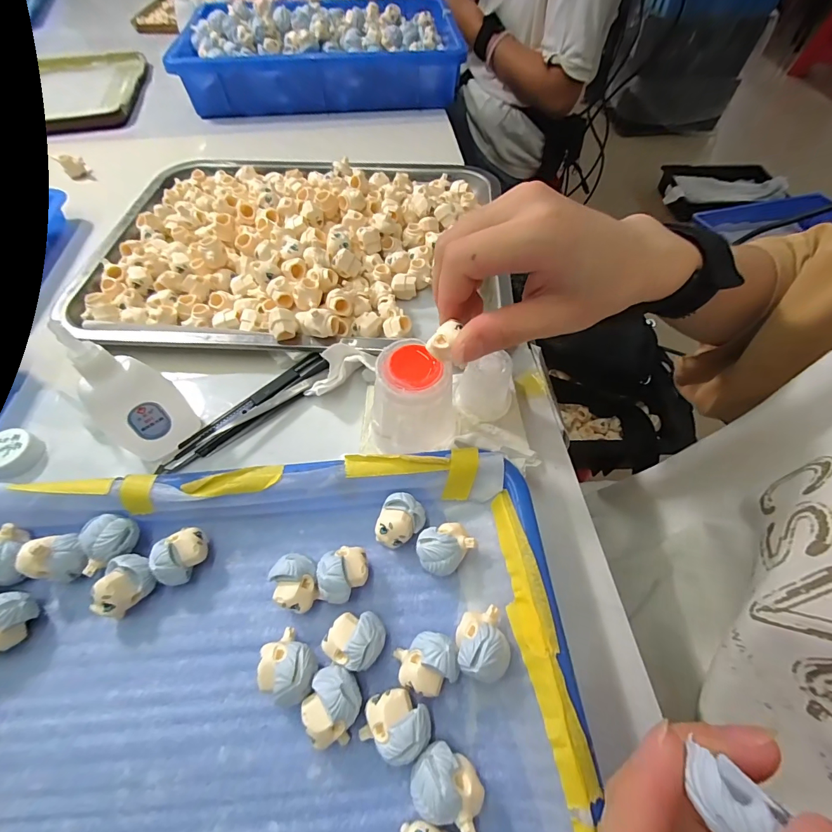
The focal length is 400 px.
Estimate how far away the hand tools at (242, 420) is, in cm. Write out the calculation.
Opposite edges: (161, 474), (326, 360)
True size ≈ 13.5 cm
Size in the image = sqrt((326 - 161)^2 + (474 - 360)^2) = 201 px
Depth = focal length * true size / size in the image = 400 * 13.5 / 201 = 26.9 cm
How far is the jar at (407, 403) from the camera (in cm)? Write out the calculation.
Opposite edges: (412, 339), (412, 454)
True size ≈ 6.4 cm
Size in the image = 454 - 339 = 115 px
Depth = focal length * true size / size in the image = 400 * 6.4 / 115 = 22.3 cm
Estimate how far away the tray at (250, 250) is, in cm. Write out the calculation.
Opposite edges: (55, 310), (497, 187)
True size ≈ 40.3 cm
Size in the image = sqrt((497 - 55)^2 + (310 - 187)^2) = 459 px
Depth = focal length * true size / size in the image = 400 * 40.3 / 459 = 35.1 cm
